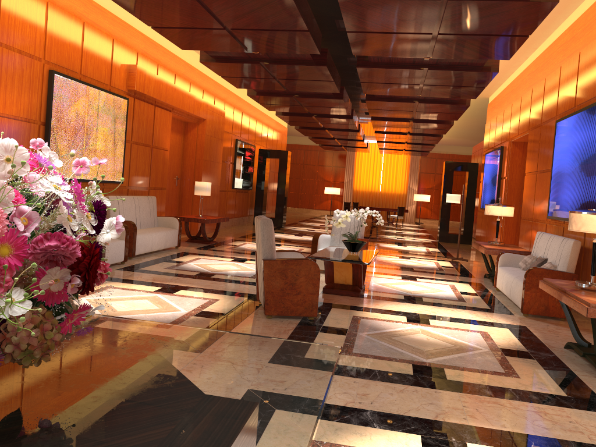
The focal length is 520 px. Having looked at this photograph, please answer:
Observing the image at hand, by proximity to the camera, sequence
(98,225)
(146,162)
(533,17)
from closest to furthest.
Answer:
1. (98,225)
2. (533,17)
3. (146,162)

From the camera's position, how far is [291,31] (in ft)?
21.7

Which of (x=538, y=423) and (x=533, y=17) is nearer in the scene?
(x=538, y=423)

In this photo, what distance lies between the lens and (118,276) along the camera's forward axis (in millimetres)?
6471

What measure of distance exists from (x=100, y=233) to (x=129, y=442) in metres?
0.52

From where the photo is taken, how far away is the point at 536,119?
889 cm

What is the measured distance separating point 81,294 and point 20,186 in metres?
0.29

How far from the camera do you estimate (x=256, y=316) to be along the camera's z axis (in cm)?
504

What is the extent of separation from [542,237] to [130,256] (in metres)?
5.96

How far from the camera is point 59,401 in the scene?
1.17m

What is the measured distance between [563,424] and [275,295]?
2.63m

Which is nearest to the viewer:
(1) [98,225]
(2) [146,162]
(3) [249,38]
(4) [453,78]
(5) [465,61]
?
(1) [98,225]

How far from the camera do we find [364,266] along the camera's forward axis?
6.90 m

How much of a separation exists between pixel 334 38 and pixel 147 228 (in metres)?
4.90

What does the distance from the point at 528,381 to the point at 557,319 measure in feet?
8.52

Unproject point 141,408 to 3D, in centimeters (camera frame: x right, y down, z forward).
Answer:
(-35, 47, 117)

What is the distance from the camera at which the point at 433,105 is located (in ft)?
36.1

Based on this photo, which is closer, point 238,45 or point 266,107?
point 238,45

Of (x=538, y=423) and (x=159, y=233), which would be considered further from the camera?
(x=159, y=233)

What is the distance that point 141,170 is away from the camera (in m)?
9.48

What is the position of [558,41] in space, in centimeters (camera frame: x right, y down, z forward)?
(410, -254, 811)

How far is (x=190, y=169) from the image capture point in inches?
479

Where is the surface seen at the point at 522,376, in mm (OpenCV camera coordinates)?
(1693, 1305, 3880)
